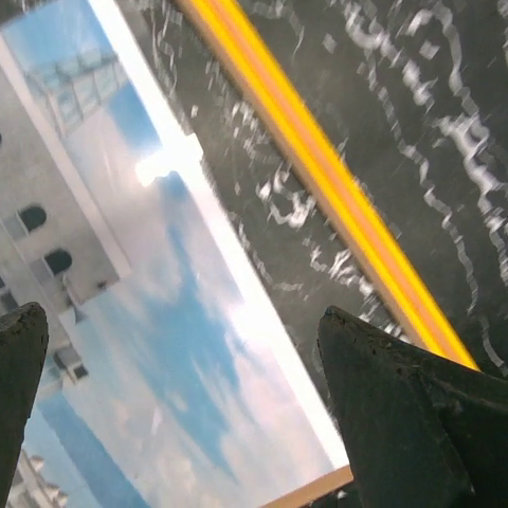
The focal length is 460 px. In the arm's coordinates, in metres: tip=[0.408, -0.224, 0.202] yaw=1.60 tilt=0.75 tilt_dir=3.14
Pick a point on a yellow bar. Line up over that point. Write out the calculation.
Yellow bar: pixel (220, 20)
Going straight down, the gripper lands at: (177, 251)
Offset right in the image ≈ 0.029 m
Offset up in the image ≈ 0.155 m
Image right, in the arm's axes = (cos(yaw), sin(yaw)) = (cos(1.60), sin(1.60)) = (-0.029, 1.000)
Image up, in the arm's axes = (-sin(yaw), cos(yaw)) = (-1.000, -0.029)
Move = offset right × image right + offset up × image up = 0.029 × (-0.029, 1.000) + 0.155 × (-1.000, -0.029) = (-0.156, 0.025) m
Goal = tip + move = (0.408, -0.224) + (-0.156, 0.025) = (0.252, -0.199) m
Length of the move = √((-0.156)² + 0.025²) = 0.158 m
Already lined up (within 0.02 m)? 0.158 ≥ 0.02, so no
